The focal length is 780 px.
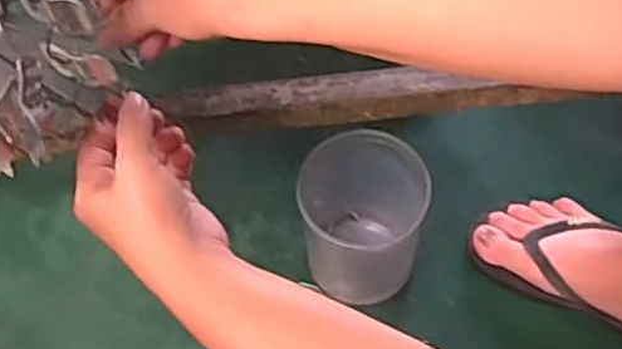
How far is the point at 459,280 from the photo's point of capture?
714mm

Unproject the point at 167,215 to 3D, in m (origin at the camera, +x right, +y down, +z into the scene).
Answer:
(-0.077, 0.022, 0.418)

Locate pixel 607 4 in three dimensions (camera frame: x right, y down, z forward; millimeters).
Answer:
(114, -65, 296)

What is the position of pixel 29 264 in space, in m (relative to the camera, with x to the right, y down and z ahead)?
(-0.267, 0.085, 0.744)

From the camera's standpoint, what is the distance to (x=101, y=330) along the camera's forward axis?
70.8 centimetres

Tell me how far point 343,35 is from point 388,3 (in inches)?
1.05

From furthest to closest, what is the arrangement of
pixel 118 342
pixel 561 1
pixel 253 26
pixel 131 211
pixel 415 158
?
pixel 118 342 → pixel 415 158 → pixel 131 211 → pixel 253 26 → pixel 561 1

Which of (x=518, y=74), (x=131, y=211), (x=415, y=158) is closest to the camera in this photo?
(x=518, y=74)

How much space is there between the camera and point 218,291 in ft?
1.311

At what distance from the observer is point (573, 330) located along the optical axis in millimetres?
695

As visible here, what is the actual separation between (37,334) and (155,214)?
1.183 ft

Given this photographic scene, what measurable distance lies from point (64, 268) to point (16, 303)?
0.052 metres

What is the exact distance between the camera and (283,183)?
2.438 feet

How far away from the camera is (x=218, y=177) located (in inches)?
29.91

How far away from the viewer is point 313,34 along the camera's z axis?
36.2 centimetres

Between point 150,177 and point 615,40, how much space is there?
0.246 m

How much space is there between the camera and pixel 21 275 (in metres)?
0.739

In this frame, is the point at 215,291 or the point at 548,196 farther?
the point at 548,196

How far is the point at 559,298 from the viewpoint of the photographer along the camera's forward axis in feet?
2.181

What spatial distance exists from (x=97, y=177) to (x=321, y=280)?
0.300 m

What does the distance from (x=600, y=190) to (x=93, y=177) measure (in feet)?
1.568

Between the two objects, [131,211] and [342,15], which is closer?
[342,15]
